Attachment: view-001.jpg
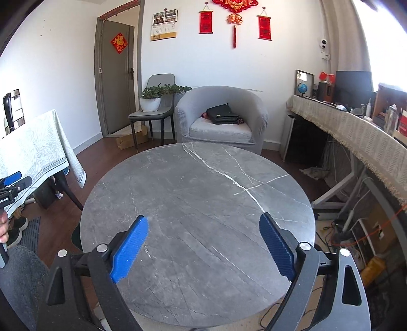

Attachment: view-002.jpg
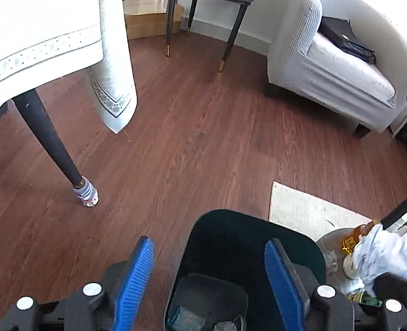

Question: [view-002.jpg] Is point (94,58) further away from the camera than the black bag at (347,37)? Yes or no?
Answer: no

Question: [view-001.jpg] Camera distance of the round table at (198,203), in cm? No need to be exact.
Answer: That's 28 cm.

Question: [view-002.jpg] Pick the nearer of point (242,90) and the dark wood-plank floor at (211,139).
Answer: I'd say the dark wood-plank floor at (211,139).

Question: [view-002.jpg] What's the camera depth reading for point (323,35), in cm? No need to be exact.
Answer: It's 102 cm away.

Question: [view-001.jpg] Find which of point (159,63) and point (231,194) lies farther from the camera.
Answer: That's point (159,63).

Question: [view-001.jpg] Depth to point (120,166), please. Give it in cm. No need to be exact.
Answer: Around 38 cm.

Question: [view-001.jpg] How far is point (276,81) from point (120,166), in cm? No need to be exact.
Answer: Best guess: 167 cm.

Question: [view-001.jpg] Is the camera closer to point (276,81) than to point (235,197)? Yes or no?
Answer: no

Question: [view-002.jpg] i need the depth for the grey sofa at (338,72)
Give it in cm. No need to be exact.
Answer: Maybe 87 cm.

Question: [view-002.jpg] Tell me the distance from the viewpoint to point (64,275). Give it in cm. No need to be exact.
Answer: Maybe 47 cm.

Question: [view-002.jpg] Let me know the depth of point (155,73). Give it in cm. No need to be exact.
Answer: Maybe 108 cm.

